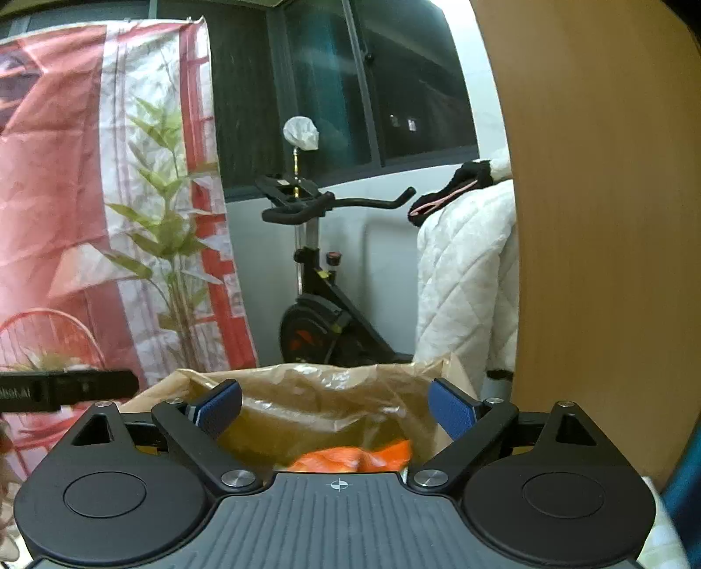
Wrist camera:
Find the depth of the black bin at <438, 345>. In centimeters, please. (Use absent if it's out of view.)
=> absent
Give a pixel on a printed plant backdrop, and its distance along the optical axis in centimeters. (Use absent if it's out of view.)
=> <110, 197>, 72.9 cm
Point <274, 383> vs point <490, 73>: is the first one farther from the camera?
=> no
